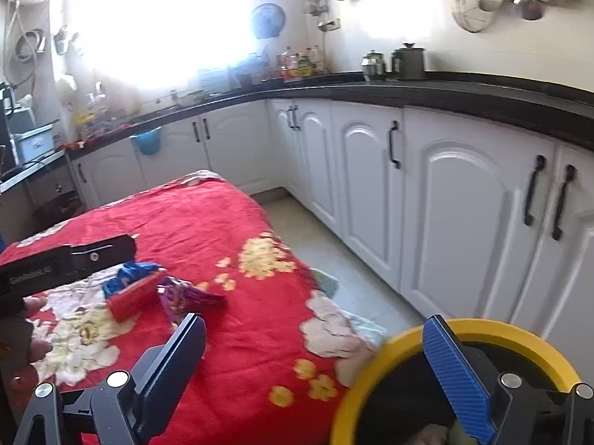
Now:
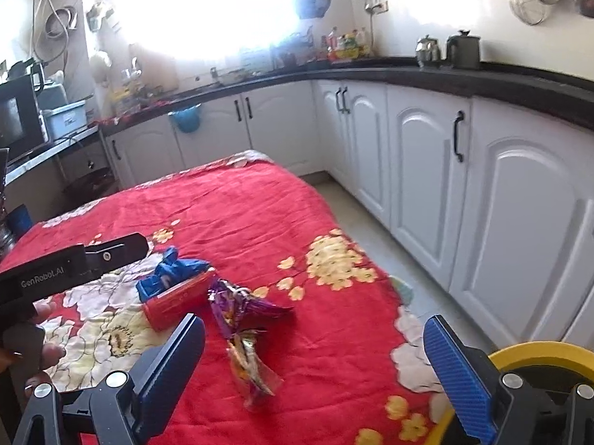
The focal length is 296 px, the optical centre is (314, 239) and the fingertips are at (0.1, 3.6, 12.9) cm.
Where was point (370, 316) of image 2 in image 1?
[286, 298]
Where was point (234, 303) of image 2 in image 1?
[178, 294]
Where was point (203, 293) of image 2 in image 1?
[154, 288]
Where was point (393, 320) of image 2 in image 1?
[305, 301]
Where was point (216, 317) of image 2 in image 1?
[164, 306]
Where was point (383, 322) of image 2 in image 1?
[296, 302]
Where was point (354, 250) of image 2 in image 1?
[279, 248]
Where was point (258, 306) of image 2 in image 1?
[196, 294]
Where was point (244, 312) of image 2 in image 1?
[186, 300]
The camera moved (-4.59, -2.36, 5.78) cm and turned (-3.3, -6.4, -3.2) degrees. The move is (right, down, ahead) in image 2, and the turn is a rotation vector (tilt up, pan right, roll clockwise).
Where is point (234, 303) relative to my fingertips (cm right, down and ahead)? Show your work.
In image 1: (178, 294)
Lens distortion: too large to triangulate
Depth by eye ≈ 26.0 cm
Right of the camera ≈ -7.3 cm
Down from the camera ≈ 5.9 cm
From the fingertips = (right, down, depth) - fingertips = (-7.3, 5.9, 26.0) - (0.1, 3.6, 12.9) = (-7.4, 2.3, 13.1) cm
Between the fingers? no
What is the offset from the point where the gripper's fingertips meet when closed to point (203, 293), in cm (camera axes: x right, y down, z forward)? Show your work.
In image 1: (154, 288)
Lens distortion: too large to triangulate
Depth by eye ≈ 28.2 cm
Right of the camera ≈ -11.3 cm
Down from the camera ≈ 5.5 cm
From the fingertips = (right, down, depth) - fingertips = (-11.3, 5.5, 28.2) - (0.1, 3.6, 12.9) = (-11.4, 1.9, 15.3) cm
Between the fingers? no
